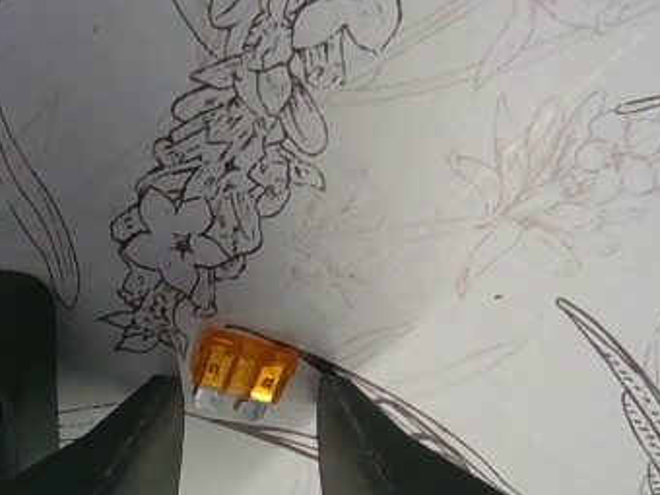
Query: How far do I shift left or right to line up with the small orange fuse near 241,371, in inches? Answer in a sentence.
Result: It's 0.2 inches right.
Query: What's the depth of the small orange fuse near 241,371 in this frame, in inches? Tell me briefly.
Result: Estimated at 5.8 inches.
